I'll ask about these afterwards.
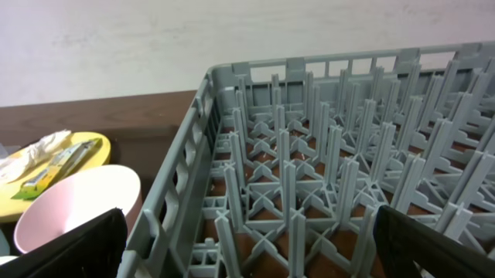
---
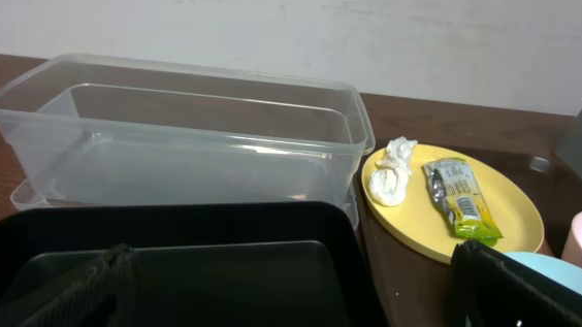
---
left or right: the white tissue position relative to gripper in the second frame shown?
Right

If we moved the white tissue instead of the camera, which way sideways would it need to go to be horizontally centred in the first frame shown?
Right

